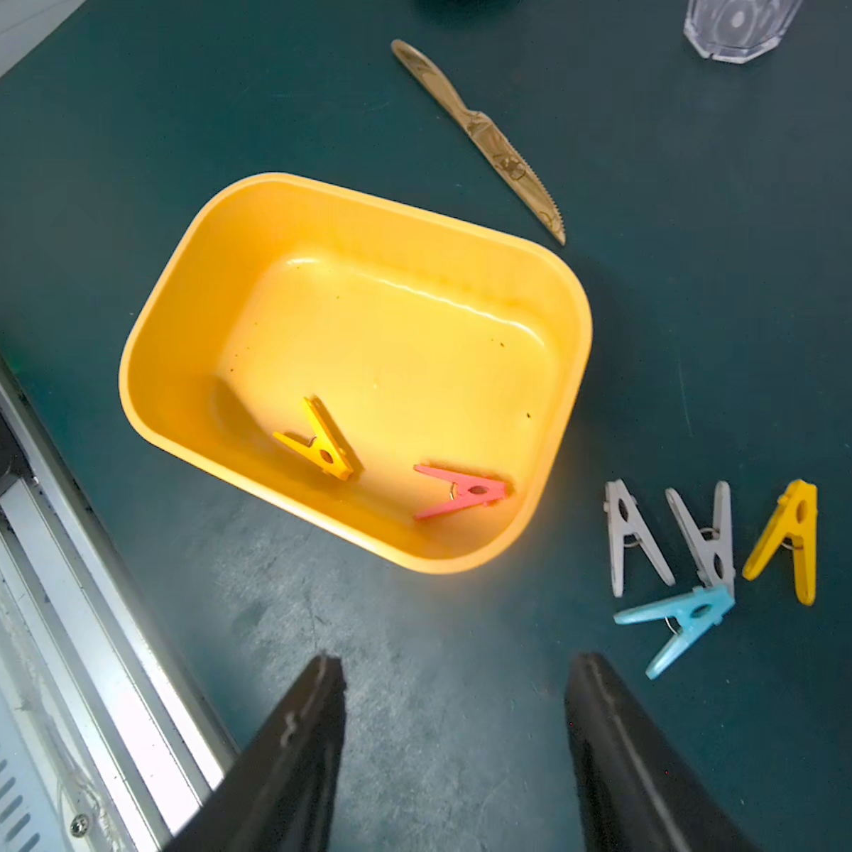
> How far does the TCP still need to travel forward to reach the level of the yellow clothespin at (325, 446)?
19.6 centimeters.
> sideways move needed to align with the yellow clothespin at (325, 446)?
7.5 centimeters to the left.
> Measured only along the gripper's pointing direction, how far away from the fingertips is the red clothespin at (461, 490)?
17.2 centimeters.
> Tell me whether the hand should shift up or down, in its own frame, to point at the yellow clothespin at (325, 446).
Down.
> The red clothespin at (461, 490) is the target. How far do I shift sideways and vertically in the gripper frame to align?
0.8 centimeters to the right; 7.3 centimeters down.
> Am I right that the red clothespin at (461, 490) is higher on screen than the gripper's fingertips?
Yes.
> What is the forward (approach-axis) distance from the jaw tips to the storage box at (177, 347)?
22.5 centimeters.
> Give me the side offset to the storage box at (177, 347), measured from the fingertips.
17.0 centimeters to the left.
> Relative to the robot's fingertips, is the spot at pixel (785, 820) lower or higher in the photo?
Lower.
